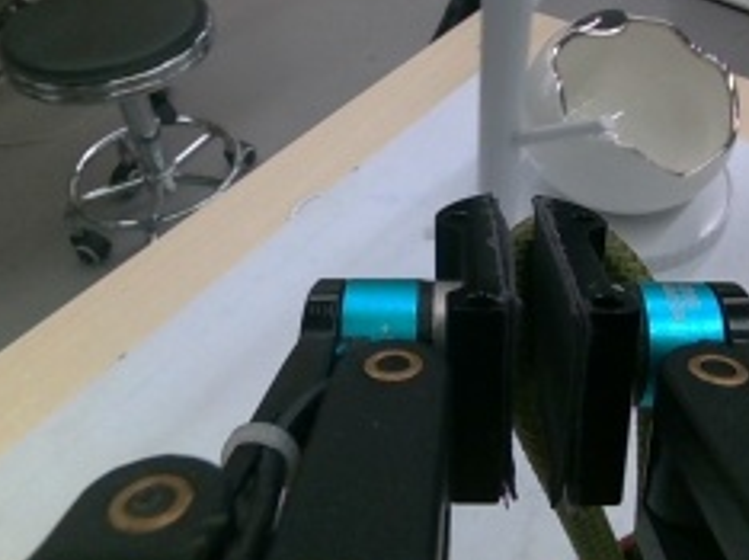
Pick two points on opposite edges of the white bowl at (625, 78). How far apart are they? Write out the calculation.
Actual span ≈ 12.2 cm
Edge pixels: (544, 52), (708, 181)
Apparent span = √((708 - 544)² + (181 - 52)²) = 209 px
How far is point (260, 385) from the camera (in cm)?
38.1
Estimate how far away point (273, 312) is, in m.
0.417
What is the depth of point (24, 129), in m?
1.642
